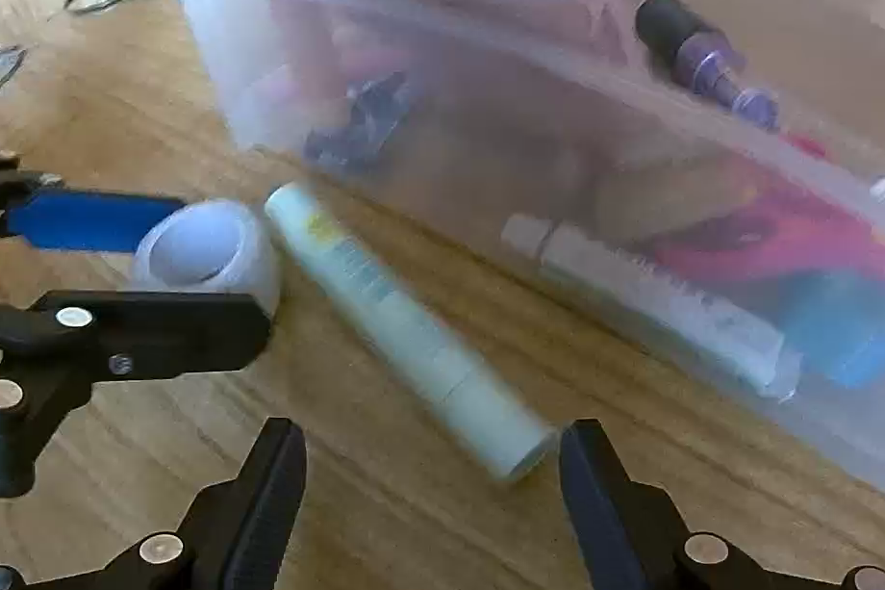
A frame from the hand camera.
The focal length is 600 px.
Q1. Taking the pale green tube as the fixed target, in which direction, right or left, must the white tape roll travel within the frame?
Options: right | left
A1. right

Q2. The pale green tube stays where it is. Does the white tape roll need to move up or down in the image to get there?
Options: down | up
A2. down

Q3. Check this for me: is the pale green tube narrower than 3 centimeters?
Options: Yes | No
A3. Yes

